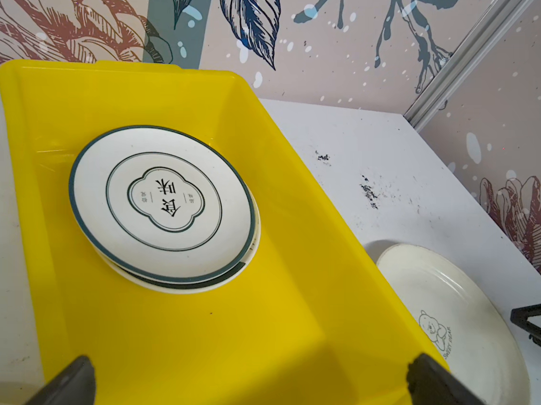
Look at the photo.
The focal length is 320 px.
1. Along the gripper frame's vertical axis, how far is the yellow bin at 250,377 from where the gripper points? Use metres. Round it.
down 0.17
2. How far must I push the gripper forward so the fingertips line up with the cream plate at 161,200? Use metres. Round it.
0.22
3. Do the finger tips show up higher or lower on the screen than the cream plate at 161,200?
lower
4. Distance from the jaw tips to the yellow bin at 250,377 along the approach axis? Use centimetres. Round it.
12
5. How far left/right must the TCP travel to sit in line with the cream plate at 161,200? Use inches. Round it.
left 3
